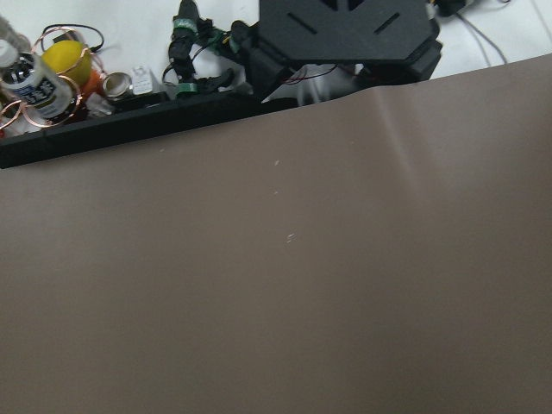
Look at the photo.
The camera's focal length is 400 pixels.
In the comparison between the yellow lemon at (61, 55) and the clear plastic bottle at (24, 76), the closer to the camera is the clear plastic bottle.
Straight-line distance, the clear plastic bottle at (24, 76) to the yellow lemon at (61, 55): 0.098 metres.
